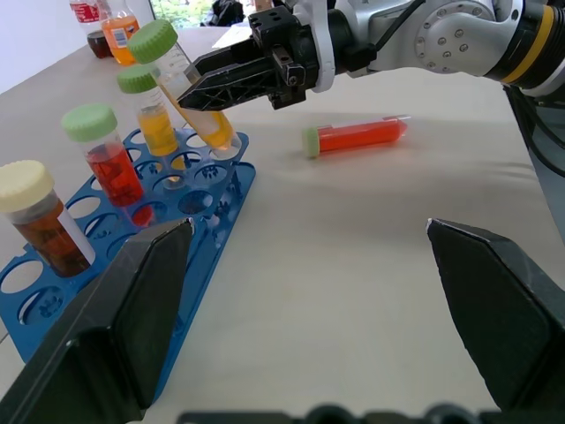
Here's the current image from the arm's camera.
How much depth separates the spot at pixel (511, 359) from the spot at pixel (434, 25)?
174 mm.

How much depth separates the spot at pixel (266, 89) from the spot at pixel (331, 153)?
118 mm.

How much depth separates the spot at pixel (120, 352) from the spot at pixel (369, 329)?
173 mm.

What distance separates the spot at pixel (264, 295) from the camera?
264 mm.

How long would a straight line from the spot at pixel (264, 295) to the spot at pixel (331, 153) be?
187 mm.

